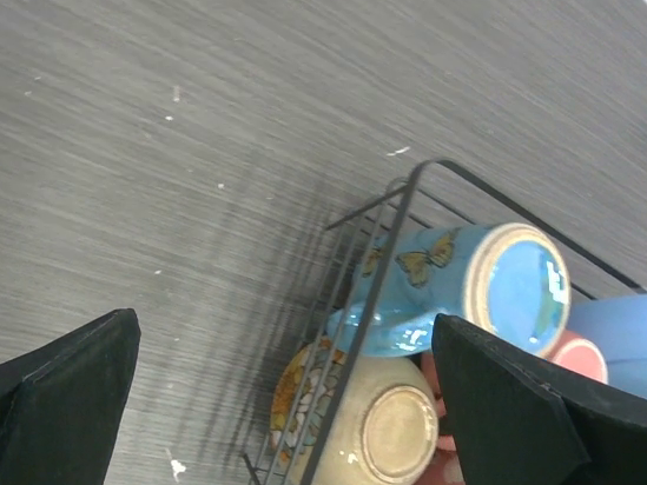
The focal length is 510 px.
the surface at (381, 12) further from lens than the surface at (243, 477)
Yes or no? Yes.
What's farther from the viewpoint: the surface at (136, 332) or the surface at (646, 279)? The surface at (646, 279).
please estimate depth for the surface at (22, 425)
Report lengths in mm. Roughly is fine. About 81 millimeters.
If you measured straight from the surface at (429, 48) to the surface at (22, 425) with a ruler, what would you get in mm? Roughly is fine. About 448 millimeters.
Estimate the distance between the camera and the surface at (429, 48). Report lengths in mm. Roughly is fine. About 456 millimeters.
